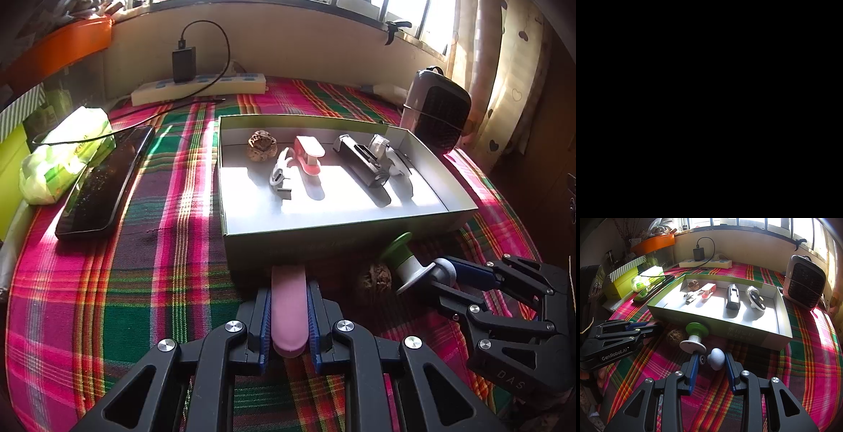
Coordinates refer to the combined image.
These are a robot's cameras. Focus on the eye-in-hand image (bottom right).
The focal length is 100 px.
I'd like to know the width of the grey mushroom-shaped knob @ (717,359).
2.1cm
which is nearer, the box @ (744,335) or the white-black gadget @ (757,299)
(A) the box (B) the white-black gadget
(A) the box
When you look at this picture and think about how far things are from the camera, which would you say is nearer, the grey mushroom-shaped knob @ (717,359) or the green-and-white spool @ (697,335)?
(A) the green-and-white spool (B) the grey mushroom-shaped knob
(B) the grey mushroom-shaped knob
